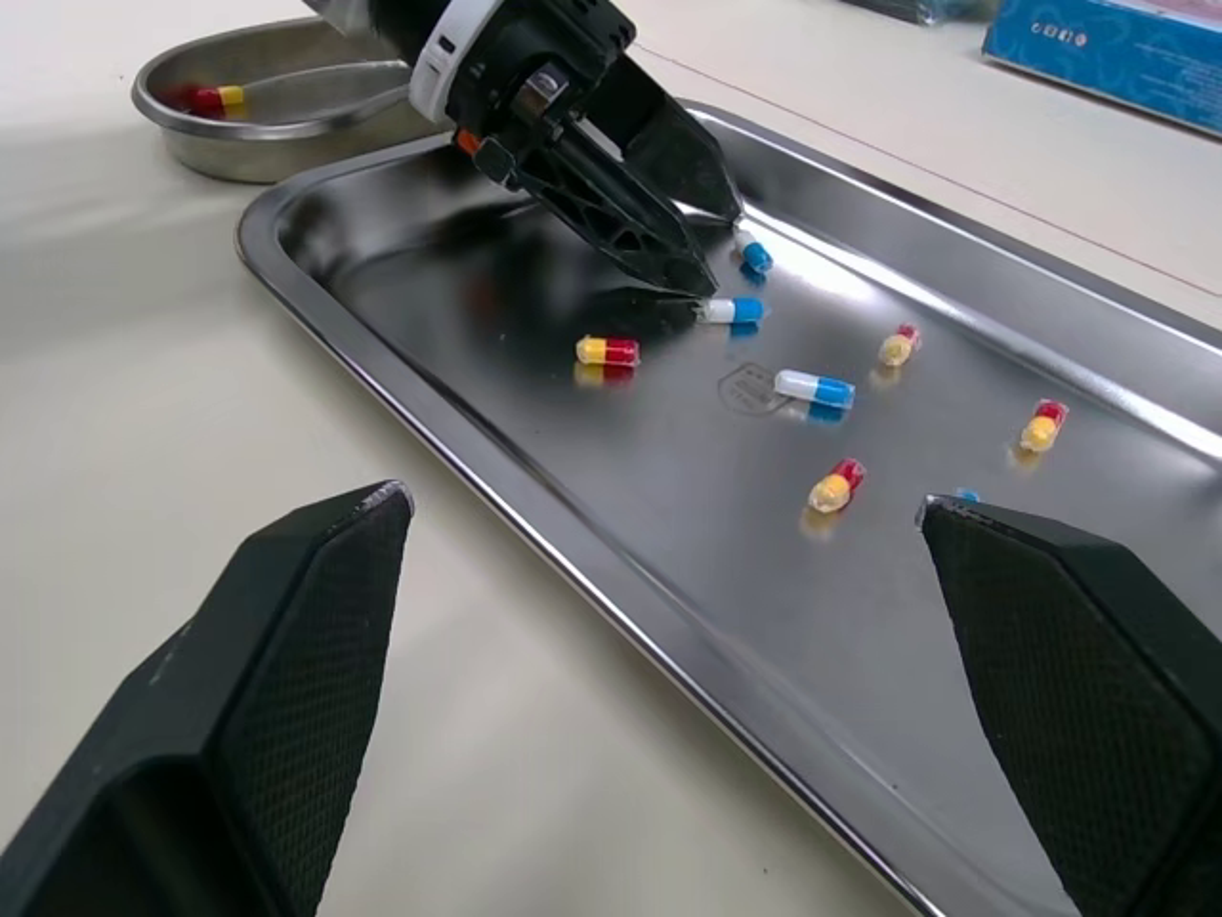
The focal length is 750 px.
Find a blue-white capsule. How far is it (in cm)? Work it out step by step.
Pixel: (821, 390)
Edges: (776, 379), (855, 398)
Span in pixels = √((855 − 776)² + (398 − 379)²) = 81 px
True span ≈ 2.4 cm
Depth = focal length × true span / span in pixels = 750 × 2.4 / 81 = 22.2 cm
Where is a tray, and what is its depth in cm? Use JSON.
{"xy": [659, 482], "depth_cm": 19.4}
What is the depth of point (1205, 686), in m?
0.059
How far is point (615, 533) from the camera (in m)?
0.178
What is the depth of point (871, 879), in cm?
12.8
